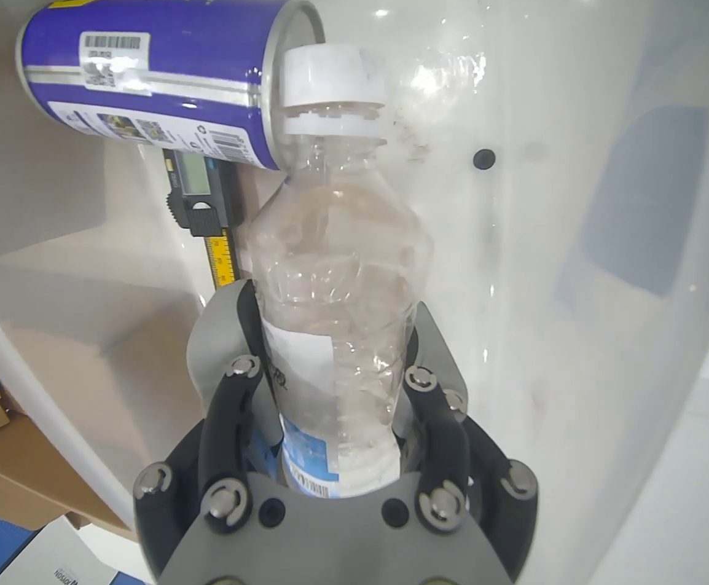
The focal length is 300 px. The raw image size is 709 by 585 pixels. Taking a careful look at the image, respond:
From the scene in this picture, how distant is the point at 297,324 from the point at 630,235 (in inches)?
5.82

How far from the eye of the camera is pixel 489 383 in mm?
173

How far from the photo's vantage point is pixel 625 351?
152mm

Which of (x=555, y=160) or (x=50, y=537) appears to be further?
(x=50, y=537)

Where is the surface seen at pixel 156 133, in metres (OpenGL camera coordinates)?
(-0.066, 0.053, -0.093)

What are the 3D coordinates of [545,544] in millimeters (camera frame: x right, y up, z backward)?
(161, -209, -228)

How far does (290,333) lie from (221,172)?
0.290ft

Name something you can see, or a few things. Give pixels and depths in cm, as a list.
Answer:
- white cap [333,77]: 7.9 cm
- blue can [148,70]: 8.0 cm

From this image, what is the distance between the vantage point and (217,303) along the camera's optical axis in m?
0.11

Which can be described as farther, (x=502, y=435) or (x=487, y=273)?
(x=502, y=435)

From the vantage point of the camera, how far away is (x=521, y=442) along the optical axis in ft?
0.61

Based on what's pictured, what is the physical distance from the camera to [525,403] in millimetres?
174

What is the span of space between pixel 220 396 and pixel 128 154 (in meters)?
0.15

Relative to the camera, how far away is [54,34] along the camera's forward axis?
0.08 meters

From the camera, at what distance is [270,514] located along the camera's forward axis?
58 mm

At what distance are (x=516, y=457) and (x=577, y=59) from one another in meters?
0.21

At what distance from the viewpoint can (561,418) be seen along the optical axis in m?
0.17

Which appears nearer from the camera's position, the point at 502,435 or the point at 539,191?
the point at 539,191
